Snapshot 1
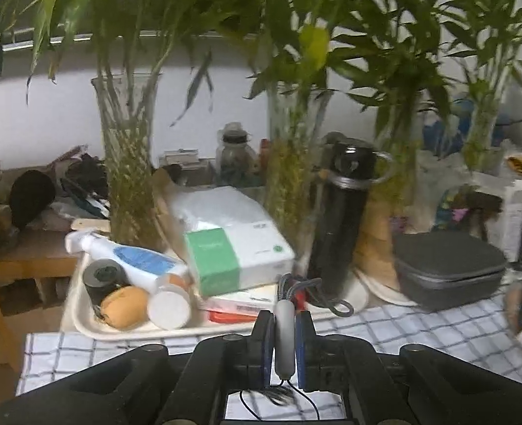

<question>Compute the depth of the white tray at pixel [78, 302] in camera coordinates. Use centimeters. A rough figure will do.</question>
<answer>45</answer>
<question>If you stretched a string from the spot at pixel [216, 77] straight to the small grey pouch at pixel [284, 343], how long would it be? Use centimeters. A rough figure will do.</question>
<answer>101</answer>
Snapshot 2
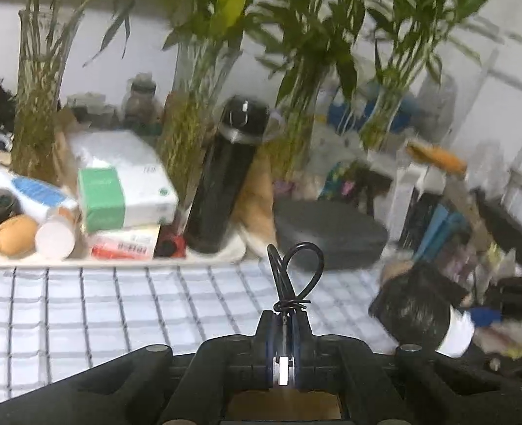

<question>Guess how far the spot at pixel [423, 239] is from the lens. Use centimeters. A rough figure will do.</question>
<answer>75</answer>
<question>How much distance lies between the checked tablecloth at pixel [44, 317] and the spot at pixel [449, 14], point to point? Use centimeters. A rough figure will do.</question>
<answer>93</answer>
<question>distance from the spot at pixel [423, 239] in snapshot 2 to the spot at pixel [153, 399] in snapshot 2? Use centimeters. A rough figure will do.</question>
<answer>78</answer>
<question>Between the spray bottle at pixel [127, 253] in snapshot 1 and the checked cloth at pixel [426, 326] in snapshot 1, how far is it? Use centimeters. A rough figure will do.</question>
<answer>46</answer>
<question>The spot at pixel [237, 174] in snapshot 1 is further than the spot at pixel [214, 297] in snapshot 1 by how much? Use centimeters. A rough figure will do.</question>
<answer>44</answer>
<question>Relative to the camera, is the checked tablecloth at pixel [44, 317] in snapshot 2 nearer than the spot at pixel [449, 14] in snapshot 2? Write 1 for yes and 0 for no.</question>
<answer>1</answer>
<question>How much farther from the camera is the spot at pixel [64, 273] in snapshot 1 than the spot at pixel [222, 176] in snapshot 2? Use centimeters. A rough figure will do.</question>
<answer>22</answer>
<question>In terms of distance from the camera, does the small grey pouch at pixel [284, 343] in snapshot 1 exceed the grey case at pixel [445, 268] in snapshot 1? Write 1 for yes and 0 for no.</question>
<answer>0</answer>
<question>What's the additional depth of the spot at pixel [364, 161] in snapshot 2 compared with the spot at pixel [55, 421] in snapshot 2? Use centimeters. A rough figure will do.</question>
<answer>72</answer>
